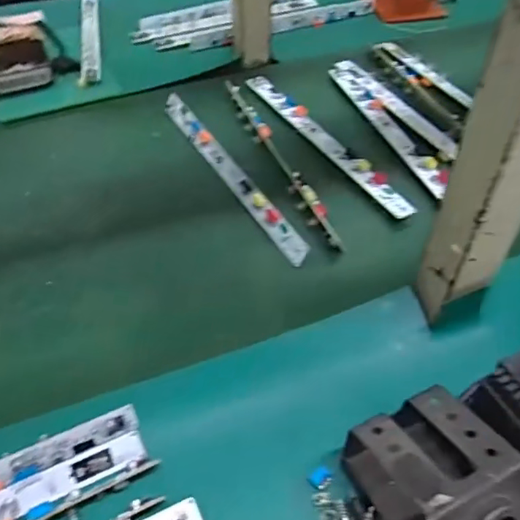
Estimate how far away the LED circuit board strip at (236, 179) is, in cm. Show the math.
Edge pixels: (166, 99), (304, 260)
True span: about 21.8 cm
Span in pixels = sqrt((304 - 166)^2 + (260 - 99)^2) = 212 px
Focal length: about 550 px
Distance = focal length * true span / span in pixels = 550 * 21.8 / 212 = 56.6 cm
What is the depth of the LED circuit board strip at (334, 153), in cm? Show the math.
Edge pixels: (254, 77), (411, 216)
True span: about 23.1 cm
Span in pixels = sqrt((411 - 254)^2 + (216 - 77)^2) = 210 px
Distance = focal length * true span / span in pixels = 550 * 23.1 / 210 = 60.5 cm
